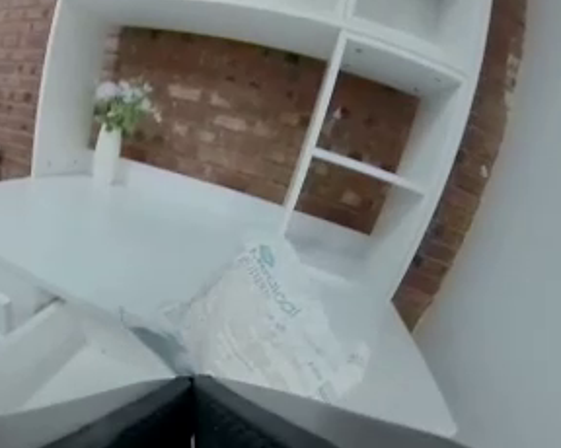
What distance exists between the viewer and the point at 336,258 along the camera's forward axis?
2.688ft

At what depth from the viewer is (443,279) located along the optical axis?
1029 millimetres

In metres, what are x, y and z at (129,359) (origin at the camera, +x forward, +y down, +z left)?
(0.391, 0.216, 0.226)

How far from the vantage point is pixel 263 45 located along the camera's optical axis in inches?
33.27

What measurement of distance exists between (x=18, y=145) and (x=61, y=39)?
665mm

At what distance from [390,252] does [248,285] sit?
65.8 cm

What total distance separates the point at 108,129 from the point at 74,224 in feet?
1.203

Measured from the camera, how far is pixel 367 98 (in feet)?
2.895

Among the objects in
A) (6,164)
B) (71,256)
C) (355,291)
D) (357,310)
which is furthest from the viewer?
(6,164)

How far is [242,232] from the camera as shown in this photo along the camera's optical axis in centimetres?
79.0

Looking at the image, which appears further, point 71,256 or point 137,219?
point 137,219

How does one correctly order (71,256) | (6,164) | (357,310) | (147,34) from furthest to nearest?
(6,164), (147,34), (357,310), (71,256)

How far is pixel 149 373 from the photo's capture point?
1.298ft

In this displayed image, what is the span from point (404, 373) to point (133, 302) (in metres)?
0.430

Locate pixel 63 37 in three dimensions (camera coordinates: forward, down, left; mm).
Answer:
(585, -533, 559)

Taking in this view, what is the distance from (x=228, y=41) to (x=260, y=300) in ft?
3.087

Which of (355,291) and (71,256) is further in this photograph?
(355,291)

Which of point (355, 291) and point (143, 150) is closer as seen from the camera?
point (355, 291)

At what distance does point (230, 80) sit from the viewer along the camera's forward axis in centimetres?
87.4

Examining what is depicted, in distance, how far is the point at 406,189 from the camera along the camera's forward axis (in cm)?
74.9

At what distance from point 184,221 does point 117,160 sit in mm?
323

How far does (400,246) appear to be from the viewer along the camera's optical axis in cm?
70.3

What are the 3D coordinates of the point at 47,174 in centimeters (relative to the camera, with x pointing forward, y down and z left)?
(69.7, -16.1, 68.6)
